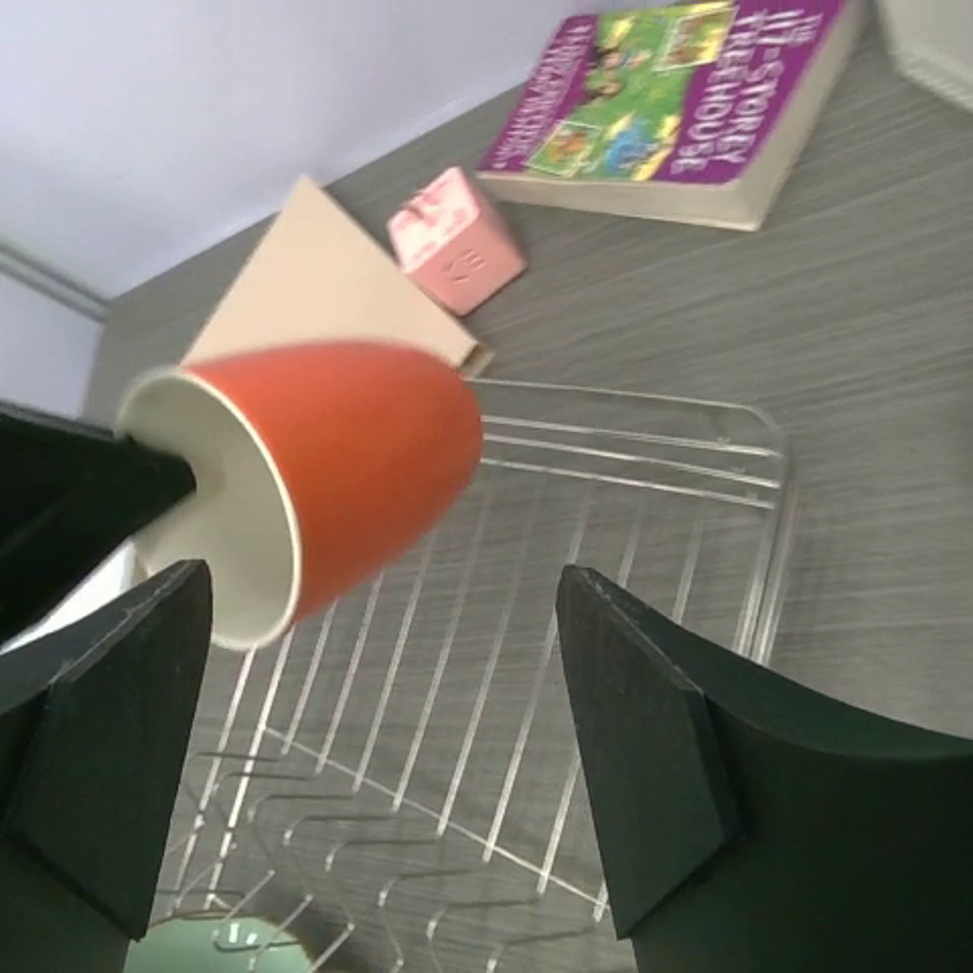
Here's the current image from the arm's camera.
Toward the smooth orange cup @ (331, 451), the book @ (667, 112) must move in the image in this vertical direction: down.
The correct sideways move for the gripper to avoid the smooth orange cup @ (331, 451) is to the right.
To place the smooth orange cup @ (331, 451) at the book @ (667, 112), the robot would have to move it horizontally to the right in the image.
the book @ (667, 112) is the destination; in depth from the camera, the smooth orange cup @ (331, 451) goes farther
